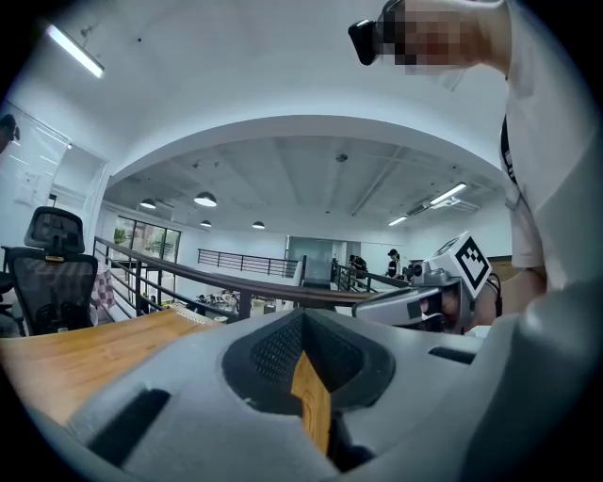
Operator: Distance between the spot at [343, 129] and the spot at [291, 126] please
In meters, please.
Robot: Approx. 0.42 metres
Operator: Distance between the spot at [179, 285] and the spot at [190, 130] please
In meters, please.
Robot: Approx. 8.49 metres
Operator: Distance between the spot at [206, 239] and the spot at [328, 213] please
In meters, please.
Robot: Approx. 7.04 metres
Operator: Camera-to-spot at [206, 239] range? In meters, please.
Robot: Approx. 7.45 metres
